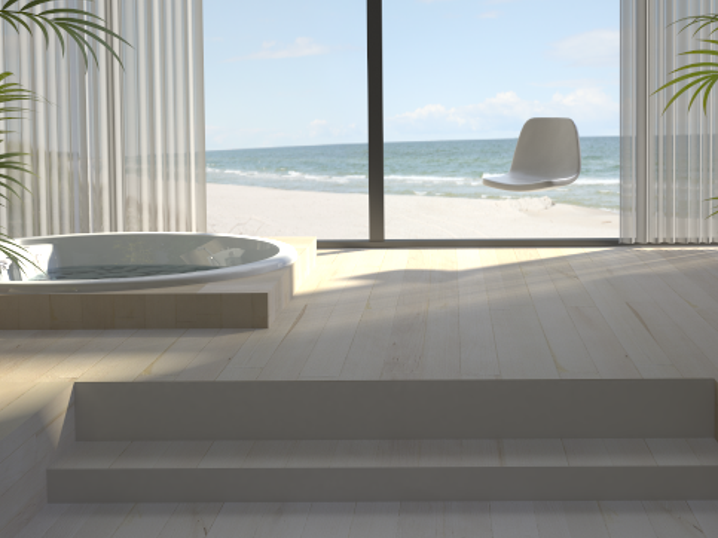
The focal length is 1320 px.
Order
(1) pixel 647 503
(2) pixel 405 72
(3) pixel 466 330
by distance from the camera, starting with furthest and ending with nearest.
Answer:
1. (2) pixel 405 72
2. (3) pixel 466 330
3. (1) pixel 647 503

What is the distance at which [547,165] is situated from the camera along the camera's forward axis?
6.33 m

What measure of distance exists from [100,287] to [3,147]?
2.34 m

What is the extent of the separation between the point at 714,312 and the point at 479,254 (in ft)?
6.06

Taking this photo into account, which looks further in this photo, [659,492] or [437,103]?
[437,103]

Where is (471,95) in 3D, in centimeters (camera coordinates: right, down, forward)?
(145, -223, 1679)

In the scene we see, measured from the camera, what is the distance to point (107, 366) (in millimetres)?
4072

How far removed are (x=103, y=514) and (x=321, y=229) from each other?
534 inches

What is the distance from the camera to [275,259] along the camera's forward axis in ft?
17.2

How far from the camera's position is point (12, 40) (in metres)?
6.66

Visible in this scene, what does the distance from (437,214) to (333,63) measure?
237 centimetres

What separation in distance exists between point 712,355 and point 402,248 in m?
2.86

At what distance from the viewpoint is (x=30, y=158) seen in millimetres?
6745

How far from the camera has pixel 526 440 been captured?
12.4 ft

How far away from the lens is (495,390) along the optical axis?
3.78 m

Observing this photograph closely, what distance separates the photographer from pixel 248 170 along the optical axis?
55.1ft

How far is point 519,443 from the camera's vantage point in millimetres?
3750

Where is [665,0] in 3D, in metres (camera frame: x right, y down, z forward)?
(1.53, -1.34, 6.43)

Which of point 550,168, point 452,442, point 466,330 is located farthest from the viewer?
point 550,168

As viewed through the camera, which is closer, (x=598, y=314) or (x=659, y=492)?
(x=659, y=492)

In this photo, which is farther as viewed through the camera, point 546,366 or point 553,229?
point 553,229

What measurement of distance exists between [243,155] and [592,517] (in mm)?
13687

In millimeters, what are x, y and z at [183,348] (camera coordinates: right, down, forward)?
(-562, 252, 4315)
